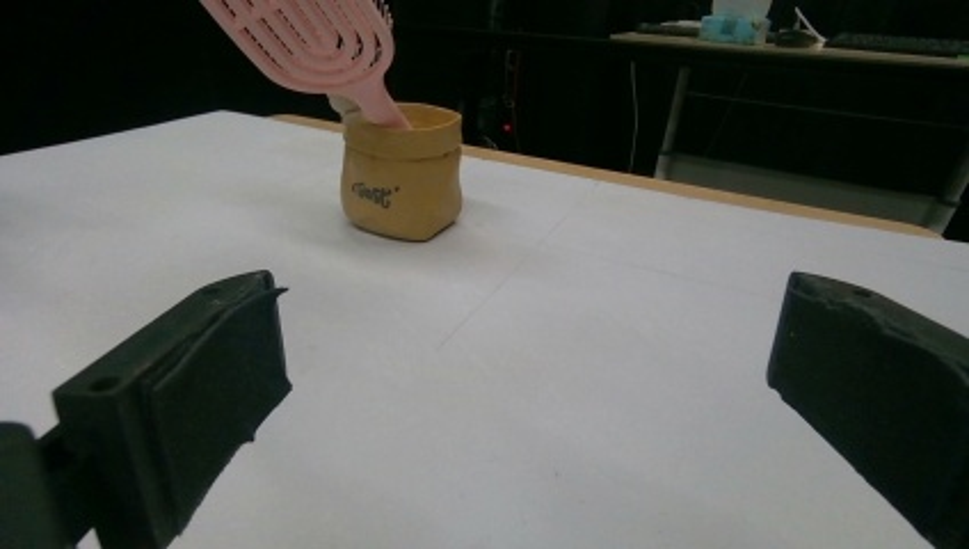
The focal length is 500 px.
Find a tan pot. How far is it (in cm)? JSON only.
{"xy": [401, 163], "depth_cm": 30.9}
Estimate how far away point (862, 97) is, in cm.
134.7
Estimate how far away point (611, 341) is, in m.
0.248
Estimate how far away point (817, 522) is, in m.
0.164
